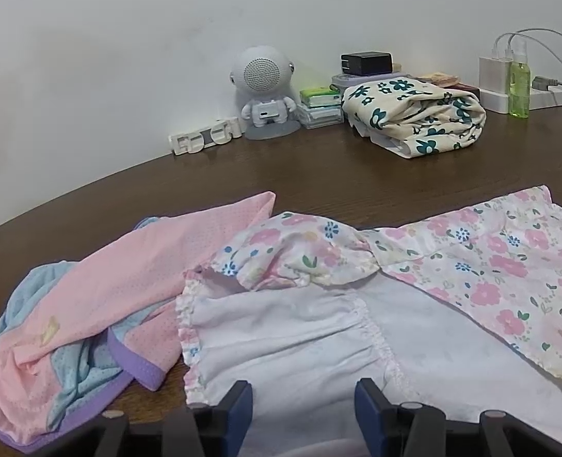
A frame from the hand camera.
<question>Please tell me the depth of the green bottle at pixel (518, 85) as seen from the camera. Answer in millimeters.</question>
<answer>485 millimeters</answer>
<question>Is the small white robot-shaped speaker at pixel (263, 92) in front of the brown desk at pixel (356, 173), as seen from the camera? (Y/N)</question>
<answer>N</answer>
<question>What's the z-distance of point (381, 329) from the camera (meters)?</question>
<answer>0.177 meters</answer>
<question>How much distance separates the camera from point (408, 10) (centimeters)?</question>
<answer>54.7 centimeters</answer>
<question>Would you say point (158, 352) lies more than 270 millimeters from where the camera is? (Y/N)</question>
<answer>N</answer>
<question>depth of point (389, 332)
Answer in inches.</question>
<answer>7.0 inches</answer>
